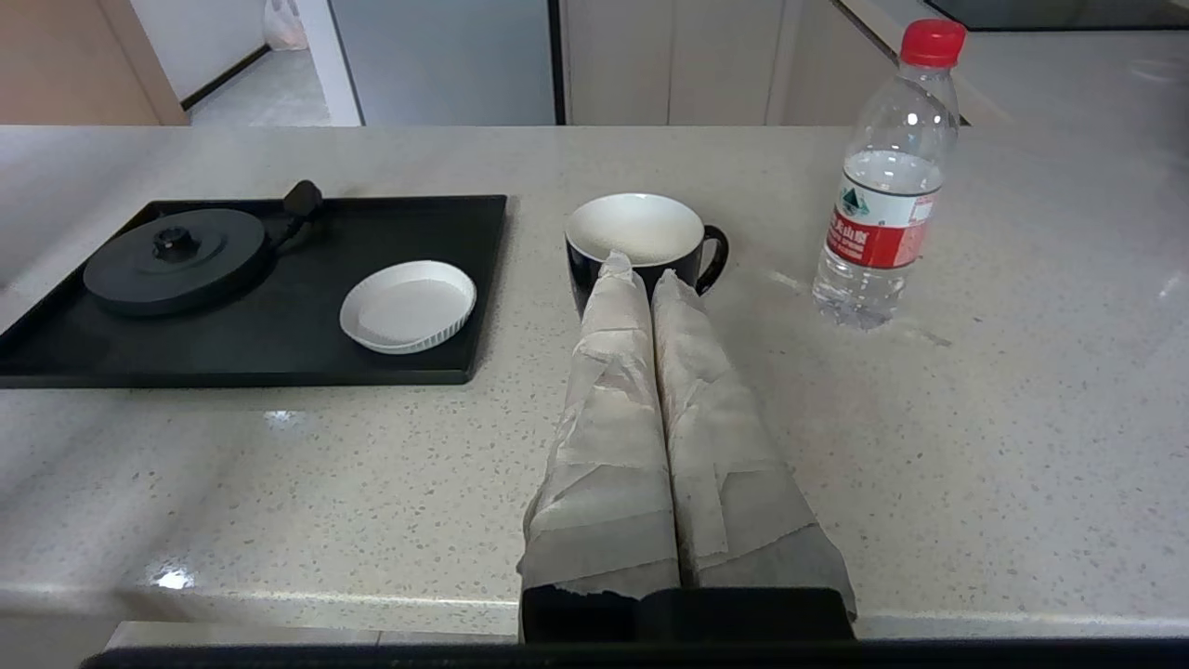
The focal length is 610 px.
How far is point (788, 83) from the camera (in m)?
1.76
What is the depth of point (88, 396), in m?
0.41
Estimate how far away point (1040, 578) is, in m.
0.32
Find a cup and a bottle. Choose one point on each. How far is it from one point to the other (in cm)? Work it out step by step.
Cup: at (640, 236), depth ~ 42.1 cm
Bottle: at (883, 186), depth ~ 37.0 cm
Gap in the image plane ~ 14.8 cm
Depth gap = 42.1 - 37.0 = 5.1 cm
Straight-line distance = sqrt(gap in the image plane**2 + depth gap**2) = sqrt(14.8**2 + 5.1**2) = 15.7 cm
